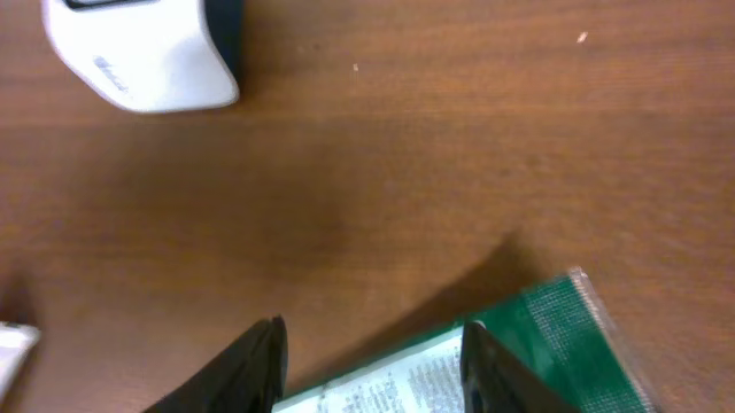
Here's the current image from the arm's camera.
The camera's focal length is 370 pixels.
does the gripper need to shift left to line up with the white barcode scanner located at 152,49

Yep

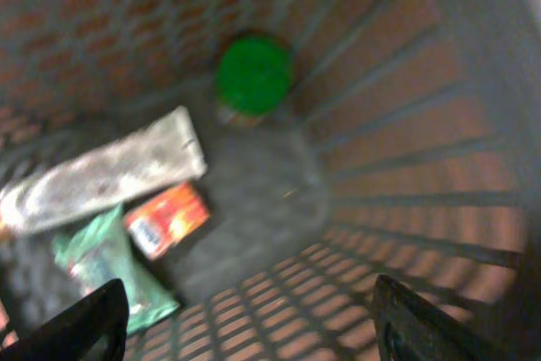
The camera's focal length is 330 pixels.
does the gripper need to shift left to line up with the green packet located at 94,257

Yep

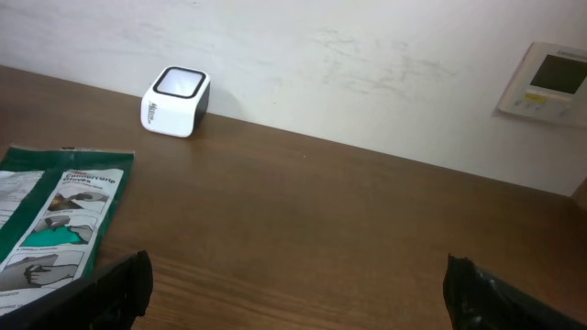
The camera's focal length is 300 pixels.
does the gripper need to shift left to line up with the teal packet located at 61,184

Yep

